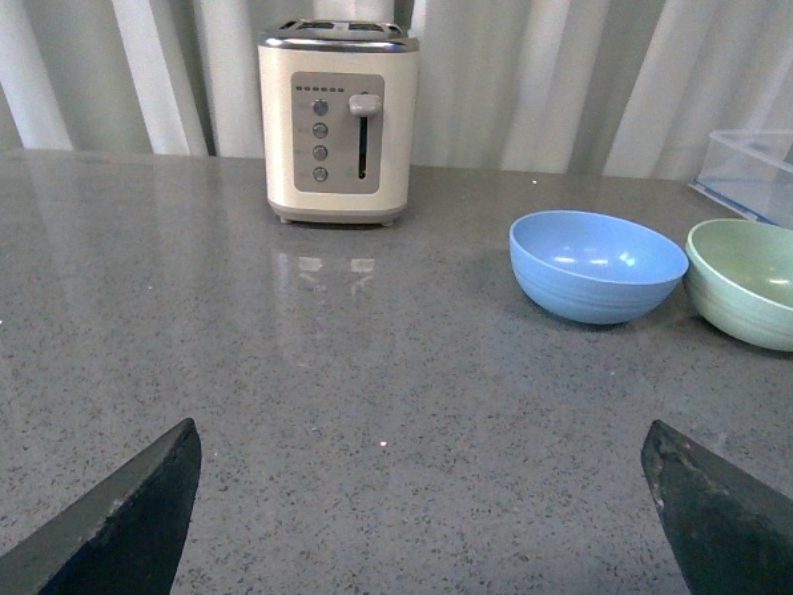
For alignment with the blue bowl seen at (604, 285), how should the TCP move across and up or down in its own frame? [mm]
155 to the right, then 88 down
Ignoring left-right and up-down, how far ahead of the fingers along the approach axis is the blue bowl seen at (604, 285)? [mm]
252
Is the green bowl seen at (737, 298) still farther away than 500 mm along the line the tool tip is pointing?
no
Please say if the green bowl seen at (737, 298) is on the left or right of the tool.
right
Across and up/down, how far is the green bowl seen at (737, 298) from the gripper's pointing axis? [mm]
265 to the right, then 106 down
